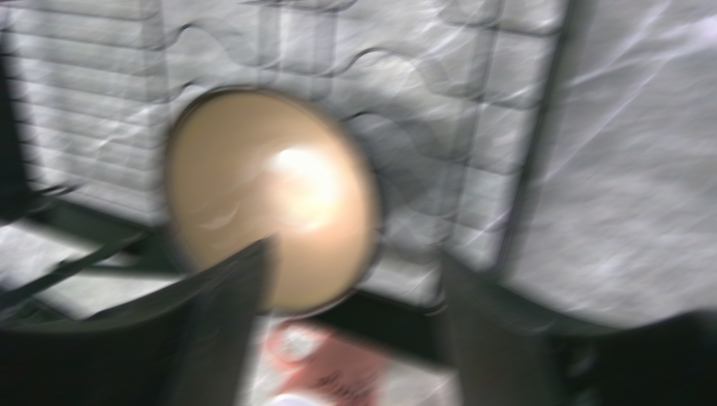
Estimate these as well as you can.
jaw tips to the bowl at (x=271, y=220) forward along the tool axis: 0.06 metres
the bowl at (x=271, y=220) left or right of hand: Left
